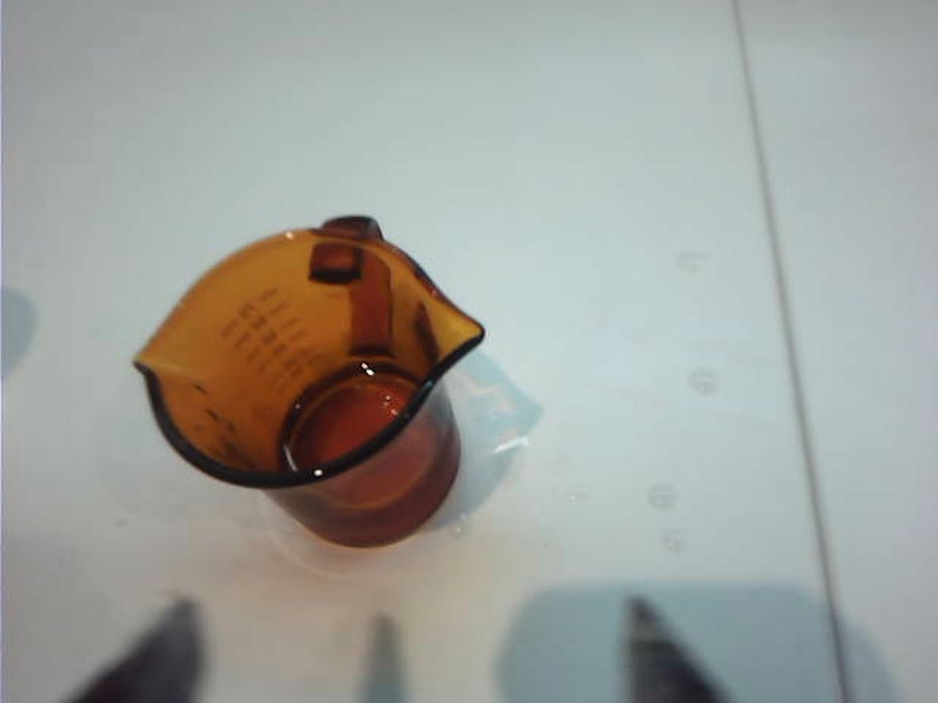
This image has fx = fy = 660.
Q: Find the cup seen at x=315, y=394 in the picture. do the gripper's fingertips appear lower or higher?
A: lower
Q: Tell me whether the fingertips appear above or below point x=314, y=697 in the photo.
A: above
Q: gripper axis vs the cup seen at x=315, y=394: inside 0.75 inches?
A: no
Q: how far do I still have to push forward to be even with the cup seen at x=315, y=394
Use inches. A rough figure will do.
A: 3 inches
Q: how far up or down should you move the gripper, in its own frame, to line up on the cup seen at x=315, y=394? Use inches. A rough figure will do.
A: 1 inch down
